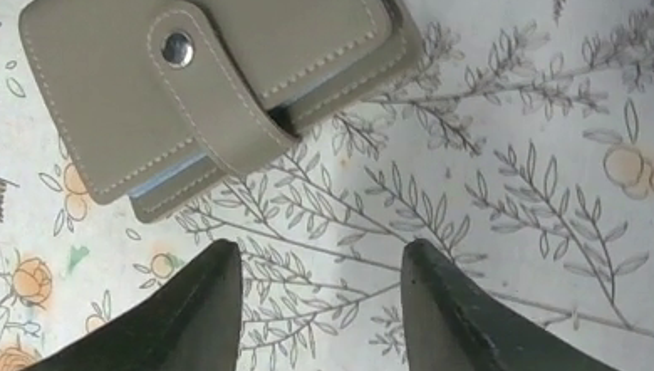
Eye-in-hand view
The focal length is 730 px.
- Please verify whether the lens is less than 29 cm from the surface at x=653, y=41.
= Yes.
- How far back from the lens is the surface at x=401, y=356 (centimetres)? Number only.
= 20.2
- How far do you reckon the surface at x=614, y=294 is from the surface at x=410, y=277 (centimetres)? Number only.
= 7.3
